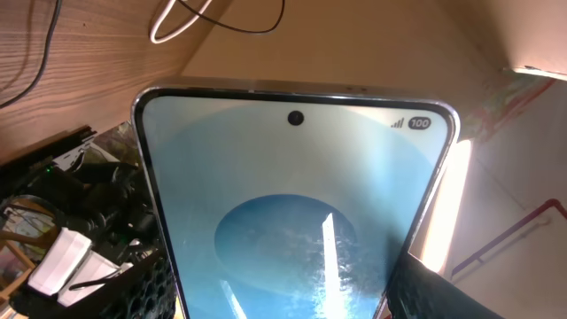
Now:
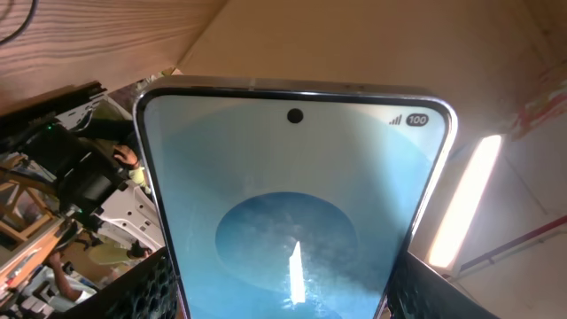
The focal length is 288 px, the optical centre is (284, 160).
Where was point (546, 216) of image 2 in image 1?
[523, 211]
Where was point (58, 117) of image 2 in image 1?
[55, 160]
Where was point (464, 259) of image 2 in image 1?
[455, 261]
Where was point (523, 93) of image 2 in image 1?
[471, 99]
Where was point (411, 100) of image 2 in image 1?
on the gripper
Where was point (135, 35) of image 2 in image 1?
[121, 81]
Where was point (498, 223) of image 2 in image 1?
[481, 223]
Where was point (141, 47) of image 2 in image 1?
[126, 91]
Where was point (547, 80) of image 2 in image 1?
[488, 86]
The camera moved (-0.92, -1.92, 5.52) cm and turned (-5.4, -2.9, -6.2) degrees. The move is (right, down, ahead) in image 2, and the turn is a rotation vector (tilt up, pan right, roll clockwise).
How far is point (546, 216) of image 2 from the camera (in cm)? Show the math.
In image 1: (523, 211)
Lens distortion: small
Without the rotation = (523, 211) rotated by (5.4, 2.9, 6.2) degrees = (539, 212)
Disparity in x = 539 − 546 = -7 px, too small to triangulate
Depth by eye ≈ 226.1 cm
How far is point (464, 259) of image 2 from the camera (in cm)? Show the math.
In image 1: (455, 261)
Lens distortion: small
Without the rotation = (455, 261) rotated by (5.4, 2.9, 6.2) degrees = (459, 252)
Disparity in y = 252 − 259 = -7 px, too small to triangulate
Depth by eye ≈ 236.4 cm
